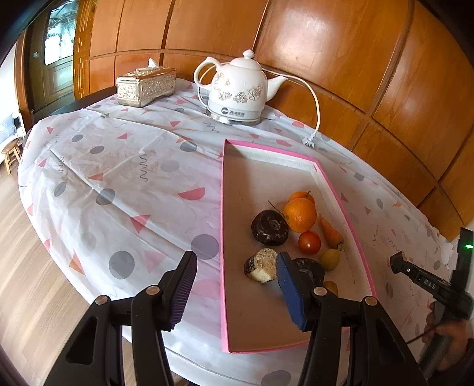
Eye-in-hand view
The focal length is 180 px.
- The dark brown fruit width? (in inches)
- 1.6 inches
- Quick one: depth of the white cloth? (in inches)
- 9.0 inches
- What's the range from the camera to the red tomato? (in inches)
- 7.9 inches
